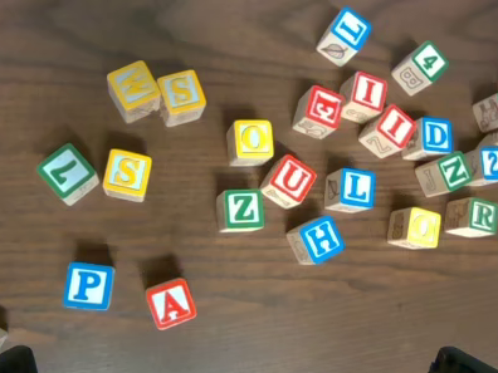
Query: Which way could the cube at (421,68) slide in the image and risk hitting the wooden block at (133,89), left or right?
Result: Left.
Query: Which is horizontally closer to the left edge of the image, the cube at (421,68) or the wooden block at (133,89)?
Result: The wooden block.
